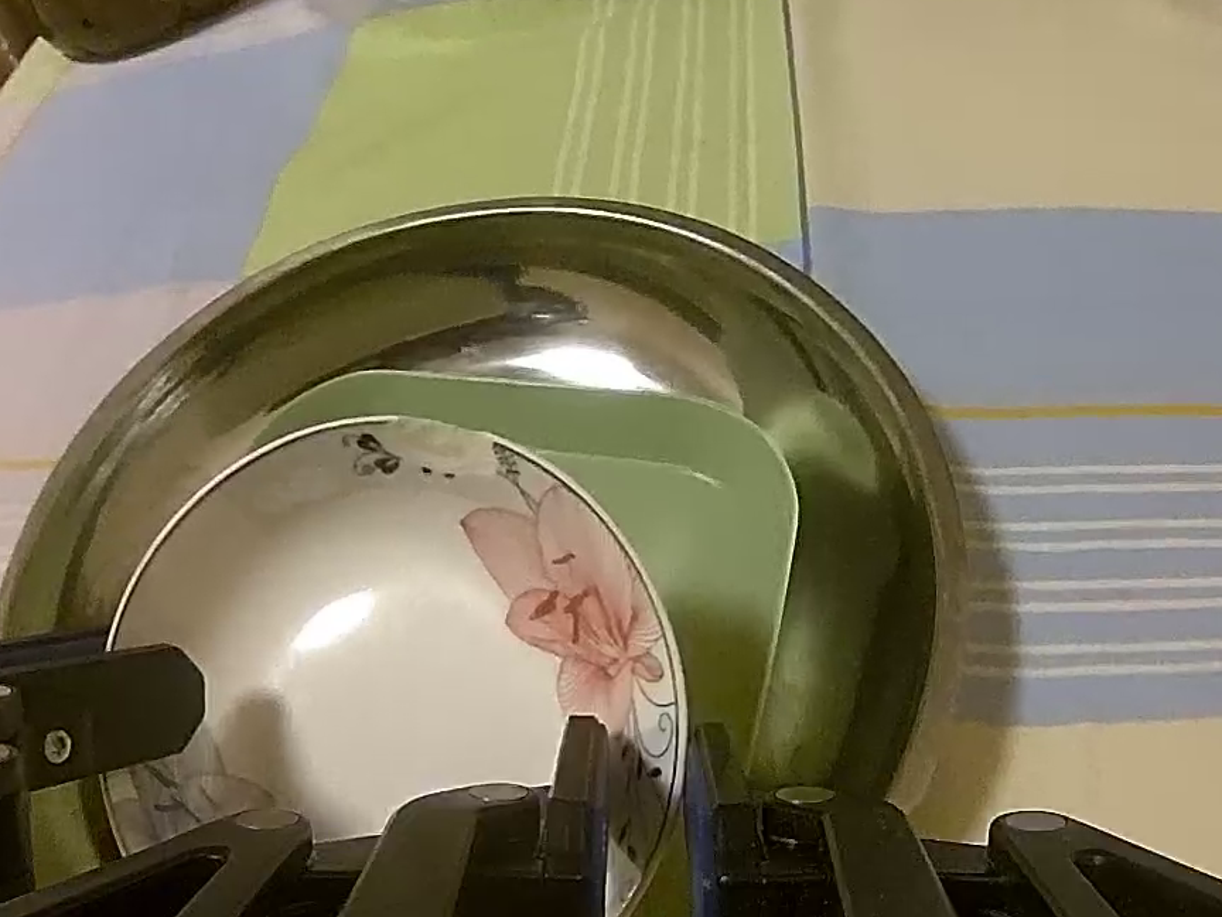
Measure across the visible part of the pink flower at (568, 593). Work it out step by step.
Actual size ≈ 3.6 cm
Edge pixels: (522, 511), (632, 707)
Size in the image = √((632 - 522)² + (707 - 511)²) = 225 px
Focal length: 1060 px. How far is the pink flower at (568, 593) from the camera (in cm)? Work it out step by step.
Distance from the camera = focal length · actual size / size in the image = 1060 · 3.6 / 225 = 17.0 cm
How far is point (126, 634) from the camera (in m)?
0.164
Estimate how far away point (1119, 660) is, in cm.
19.7
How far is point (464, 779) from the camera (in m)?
0.165
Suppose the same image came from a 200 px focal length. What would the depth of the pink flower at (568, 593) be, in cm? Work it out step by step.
Distance from the camera = focal length · actual size / size in the image = 200 · 3.6 / 225 = 3.2 cm
